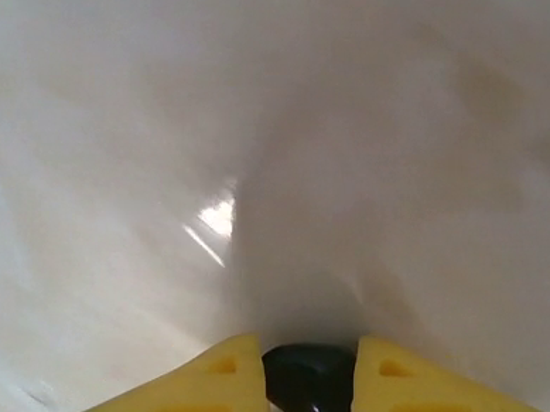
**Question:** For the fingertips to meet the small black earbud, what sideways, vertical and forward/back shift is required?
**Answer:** Right: 1mm, then down: 1mm, then back: 6mm

